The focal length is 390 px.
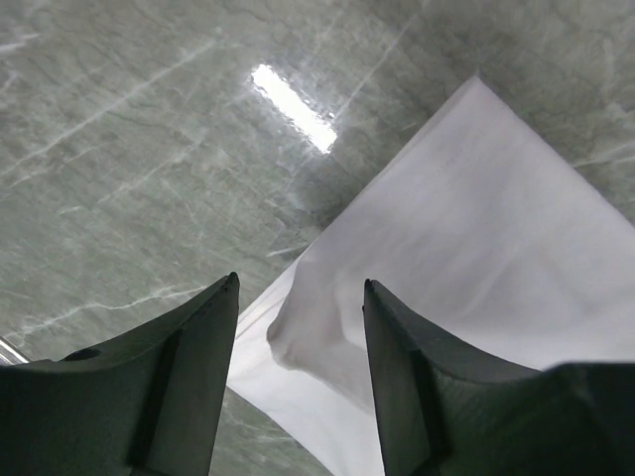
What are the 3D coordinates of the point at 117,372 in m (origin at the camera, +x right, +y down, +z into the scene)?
(-0.032, 0.021, 0.061)

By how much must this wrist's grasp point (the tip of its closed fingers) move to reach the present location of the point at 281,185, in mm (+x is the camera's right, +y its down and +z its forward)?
(-11, -44, 36)

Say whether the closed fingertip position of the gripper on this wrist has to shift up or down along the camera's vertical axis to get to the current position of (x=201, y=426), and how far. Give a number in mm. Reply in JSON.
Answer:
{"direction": "down", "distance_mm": 33}

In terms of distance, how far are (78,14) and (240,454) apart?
30.2cm

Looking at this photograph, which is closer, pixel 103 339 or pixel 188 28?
pixel 188 28

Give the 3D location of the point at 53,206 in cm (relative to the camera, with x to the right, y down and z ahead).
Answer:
(-15.9, -2.0, 23.3)

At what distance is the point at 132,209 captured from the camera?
0.22 m

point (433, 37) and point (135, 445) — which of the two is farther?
point (433, 37)

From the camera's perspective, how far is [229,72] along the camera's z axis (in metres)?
0.17

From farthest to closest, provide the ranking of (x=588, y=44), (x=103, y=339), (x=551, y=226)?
1. (x=103, y=339)
2. (x=551, y=226)
3. (x=588, y=44)

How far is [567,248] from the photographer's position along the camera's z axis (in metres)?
0.16

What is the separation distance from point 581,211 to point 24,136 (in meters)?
0.28

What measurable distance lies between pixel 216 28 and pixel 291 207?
0.08 m

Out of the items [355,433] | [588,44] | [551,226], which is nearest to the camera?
[588,44]

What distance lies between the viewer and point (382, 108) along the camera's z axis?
157 millimetres

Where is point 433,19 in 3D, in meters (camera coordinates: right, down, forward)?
(0.042, -0.080, 0.138)

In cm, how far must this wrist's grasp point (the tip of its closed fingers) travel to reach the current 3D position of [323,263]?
5.0

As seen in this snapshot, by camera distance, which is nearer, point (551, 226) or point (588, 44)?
point (588, 44)

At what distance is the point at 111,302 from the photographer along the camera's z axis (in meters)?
0.26

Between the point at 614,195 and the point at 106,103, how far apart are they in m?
0.23

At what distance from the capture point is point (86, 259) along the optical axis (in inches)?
9.69

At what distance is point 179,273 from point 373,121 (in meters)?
0.14

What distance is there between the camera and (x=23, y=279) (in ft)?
0.90

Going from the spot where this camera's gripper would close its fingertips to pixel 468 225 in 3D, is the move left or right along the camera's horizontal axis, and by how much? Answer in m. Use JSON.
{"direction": "right", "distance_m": 0.072}

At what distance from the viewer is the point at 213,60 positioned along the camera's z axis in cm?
16.6

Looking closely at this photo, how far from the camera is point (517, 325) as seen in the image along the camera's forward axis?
0.605ft

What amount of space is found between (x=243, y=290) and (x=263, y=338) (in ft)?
0.11
